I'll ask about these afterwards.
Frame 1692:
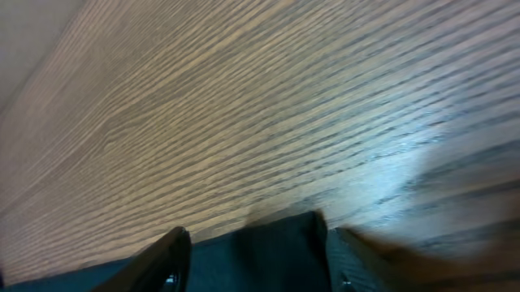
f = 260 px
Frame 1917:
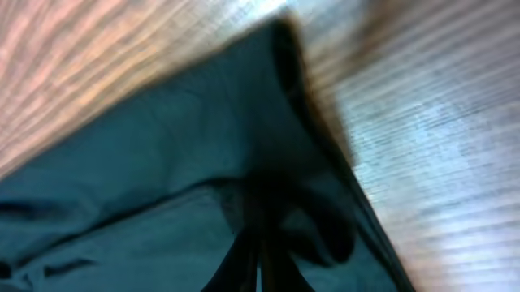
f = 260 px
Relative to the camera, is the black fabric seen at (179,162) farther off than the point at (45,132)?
No

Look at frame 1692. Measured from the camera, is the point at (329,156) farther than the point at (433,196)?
Yes

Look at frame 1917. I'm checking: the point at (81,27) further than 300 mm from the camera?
No

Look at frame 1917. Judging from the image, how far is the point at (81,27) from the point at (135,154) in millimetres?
64 mm

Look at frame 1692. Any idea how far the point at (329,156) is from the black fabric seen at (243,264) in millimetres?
64 mm

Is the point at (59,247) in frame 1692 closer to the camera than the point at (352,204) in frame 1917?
No

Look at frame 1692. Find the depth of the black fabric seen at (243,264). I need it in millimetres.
123 mm

